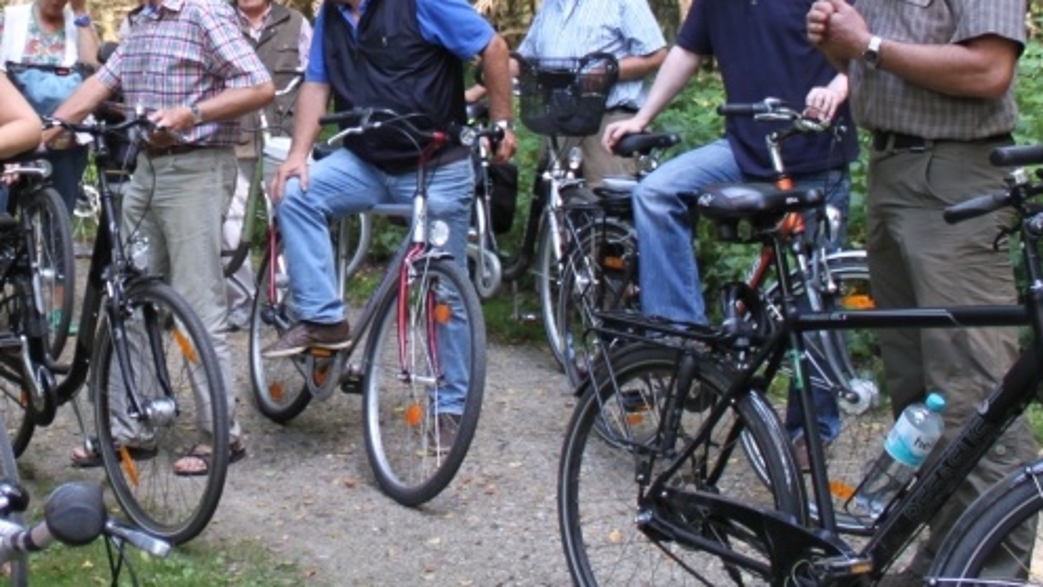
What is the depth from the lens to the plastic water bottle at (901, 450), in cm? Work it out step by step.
Edge pixels: (940, 394), (858, 518)
True size across the line of sight: about 37.6 cm
Size in the image = sqrt((940 - 858)^2 + (518 - 394)^2) = 149 px
Focal length: about 1540 px
Depth = focal length * true size / size in the image = 1540 * 37.6 / 149 = 388.6 cm
